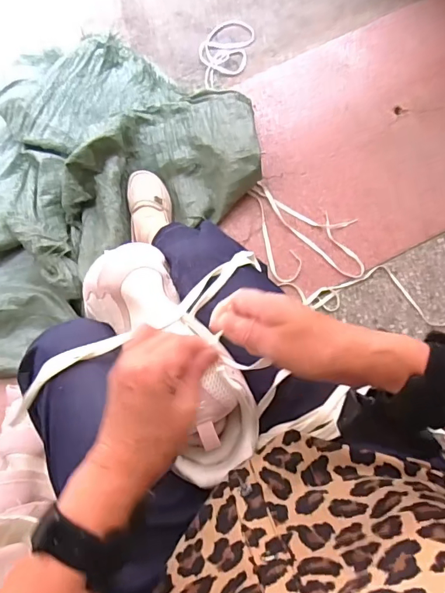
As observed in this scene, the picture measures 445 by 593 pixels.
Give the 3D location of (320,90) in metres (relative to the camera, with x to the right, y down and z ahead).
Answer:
(0.222, -0.464, 1.011)

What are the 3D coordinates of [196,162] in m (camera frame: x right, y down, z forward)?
(-0.053, -0.273, 0.915)

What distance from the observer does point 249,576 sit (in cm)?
29.8

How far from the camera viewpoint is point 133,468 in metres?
0.284

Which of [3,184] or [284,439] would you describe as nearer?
[284,439]

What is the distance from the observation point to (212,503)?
37.4 cm

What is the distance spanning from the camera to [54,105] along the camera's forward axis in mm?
911

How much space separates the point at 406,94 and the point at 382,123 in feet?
0.296

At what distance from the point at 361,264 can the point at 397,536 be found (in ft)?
2.356

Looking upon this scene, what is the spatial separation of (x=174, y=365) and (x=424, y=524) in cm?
17.9

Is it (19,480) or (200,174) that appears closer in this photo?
(19,480)

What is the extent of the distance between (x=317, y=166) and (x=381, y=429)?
0.749 m

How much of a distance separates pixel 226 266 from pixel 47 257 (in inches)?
19.62

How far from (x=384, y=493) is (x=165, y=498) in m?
0.197

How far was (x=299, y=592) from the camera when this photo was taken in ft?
0.841

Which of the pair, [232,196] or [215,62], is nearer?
[232,196]

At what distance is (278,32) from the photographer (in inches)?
41.88

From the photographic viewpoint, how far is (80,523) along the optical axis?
266mm

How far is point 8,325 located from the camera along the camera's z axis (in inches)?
34.67

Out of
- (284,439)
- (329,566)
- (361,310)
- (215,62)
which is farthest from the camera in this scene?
(215,62)

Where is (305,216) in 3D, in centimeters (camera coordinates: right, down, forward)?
(17.5, -16.7, 94.2)

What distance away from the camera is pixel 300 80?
3.329ft

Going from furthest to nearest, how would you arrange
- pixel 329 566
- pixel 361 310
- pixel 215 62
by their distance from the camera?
pixel 215 62 > pixel 361 310 > pixel 329 566
